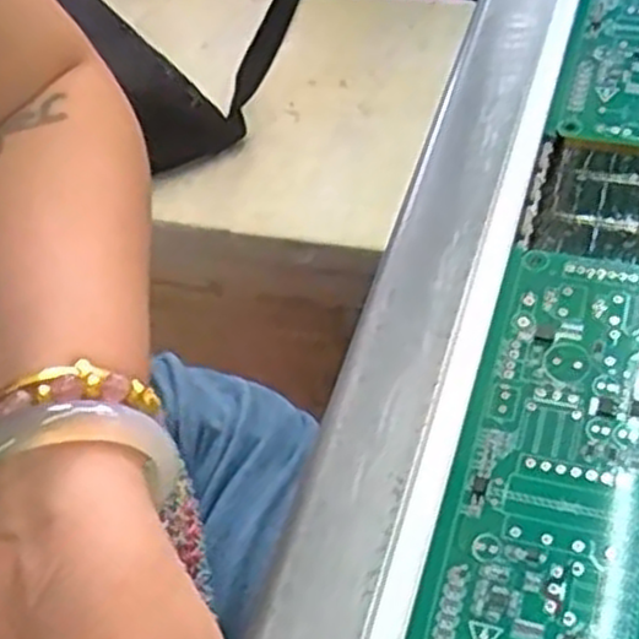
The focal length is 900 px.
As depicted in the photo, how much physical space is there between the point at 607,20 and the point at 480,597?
28.5cm

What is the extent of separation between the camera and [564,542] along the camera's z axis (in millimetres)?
281

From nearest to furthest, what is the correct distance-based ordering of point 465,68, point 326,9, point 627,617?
1. point 627,617
2. point 465,68
3. point 326,9

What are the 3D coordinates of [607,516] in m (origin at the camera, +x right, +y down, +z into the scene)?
(0.093, 0.064, 0.283)

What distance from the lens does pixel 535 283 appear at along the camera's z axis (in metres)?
0.342

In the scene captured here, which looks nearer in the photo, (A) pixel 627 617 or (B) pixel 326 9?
(A) pixel 627 617

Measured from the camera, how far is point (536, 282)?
34.2 cm

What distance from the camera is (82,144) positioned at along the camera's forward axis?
338 millimetres

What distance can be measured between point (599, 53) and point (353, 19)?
42.9cm

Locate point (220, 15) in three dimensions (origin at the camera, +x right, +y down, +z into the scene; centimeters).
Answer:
(-8.9, -27.9, 83.4)

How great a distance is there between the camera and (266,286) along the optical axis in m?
0.726

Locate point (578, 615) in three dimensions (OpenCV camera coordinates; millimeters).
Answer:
(79, 90, 270)

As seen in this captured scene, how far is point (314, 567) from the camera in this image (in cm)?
28.5

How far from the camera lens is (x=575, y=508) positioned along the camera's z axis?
286 millimetres

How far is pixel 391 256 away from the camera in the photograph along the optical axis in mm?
346

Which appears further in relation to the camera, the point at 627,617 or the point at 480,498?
the point at 480,498

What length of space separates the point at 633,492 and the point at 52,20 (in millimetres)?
279

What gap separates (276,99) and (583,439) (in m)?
0.523

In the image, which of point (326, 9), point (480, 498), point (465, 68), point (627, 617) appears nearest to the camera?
point (627, 617)

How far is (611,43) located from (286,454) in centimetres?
26.5

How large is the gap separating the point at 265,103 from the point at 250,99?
0.48 inches

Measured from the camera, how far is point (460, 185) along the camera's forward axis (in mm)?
363

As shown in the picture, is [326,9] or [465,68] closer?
[465,68]
